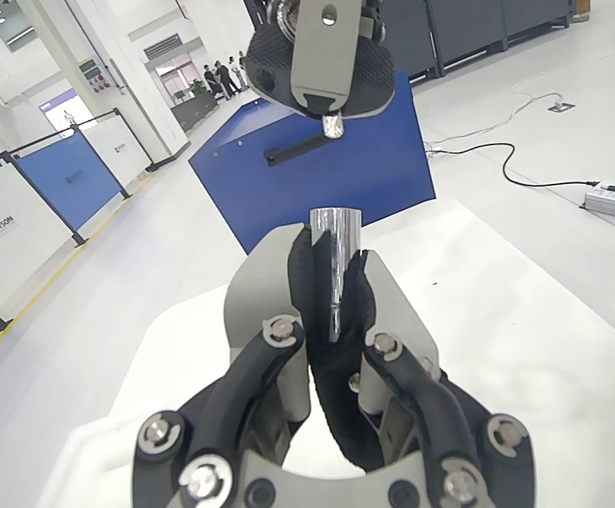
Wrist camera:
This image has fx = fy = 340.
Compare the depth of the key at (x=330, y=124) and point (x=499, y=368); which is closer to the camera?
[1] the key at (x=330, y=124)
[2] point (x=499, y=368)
[1] the key at (x=330, y=124)
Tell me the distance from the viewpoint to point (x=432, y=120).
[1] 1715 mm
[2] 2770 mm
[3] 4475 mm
[2] 2770 mm
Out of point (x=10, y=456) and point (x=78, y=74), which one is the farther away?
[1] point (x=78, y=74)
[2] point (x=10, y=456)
[1] point (x=78, y=74)
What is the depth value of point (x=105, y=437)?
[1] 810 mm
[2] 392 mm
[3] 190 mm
[2] 392 mm
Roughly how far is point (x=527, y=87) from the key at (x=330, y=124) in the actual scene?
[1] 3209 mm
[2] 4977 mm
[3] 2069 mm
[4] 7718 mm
[1] 3209 mm
